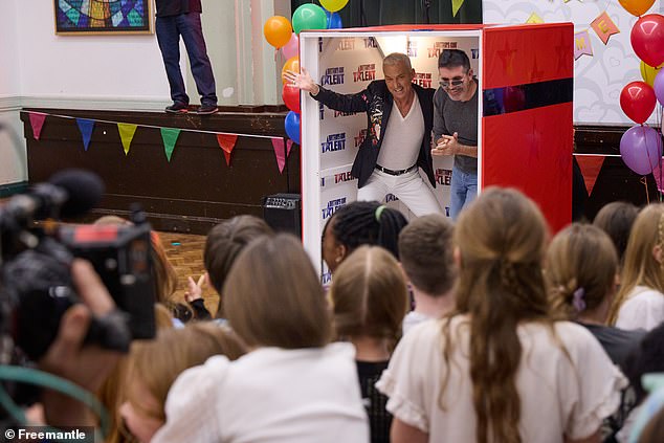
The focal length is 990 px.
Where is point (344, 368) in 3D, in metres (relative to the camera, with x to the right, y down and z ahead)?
(0.02, 0.26, 1.77)

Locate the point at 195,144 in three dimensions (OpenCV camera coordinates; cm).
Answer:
(-105, -60, 765)

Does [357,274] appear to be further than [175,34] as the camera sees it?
No

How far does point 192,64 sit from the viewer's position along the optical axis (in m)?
7.52

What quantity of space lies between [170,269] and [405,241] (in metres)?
0.78

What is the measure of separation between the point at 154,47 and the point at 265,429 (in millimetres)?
6933

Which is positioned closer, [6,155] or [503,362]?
[503,362]

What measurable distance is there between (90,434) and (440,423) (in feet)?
2.24

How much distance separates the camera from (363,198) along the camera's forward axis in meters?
5.66

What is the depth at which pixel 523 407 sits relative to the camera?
192 centimetres

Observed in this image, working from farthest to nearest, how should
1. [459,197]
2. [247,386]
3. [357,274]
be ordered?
[459,197], [357,274], [247,386]

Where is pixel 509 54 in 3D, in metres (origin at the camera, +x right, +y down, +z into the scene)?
(0.89, -0.84, 4.98)

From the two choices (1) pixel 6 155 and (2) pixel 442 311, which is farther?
(1) pixel 6 155

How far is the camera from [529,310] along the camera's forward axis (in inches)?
76.9

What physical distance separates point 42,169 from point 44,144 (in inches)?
8.8

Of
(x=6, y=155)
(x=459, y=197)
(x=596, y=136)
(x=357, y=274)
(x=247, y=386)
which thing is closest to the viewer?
(x=247, y=386)

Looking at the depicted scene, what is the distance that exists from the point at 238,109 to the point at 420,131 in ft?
7.90

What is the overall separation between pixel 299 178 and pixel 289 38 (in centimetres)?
116

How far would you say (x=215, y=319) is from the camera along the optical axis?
2.67 m

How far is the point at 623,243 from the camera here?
3031 millimetres

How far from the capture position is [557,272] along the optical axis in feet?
7.64

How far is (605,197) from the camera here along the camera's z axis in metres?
6.52

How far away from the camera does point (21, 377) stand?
128cm
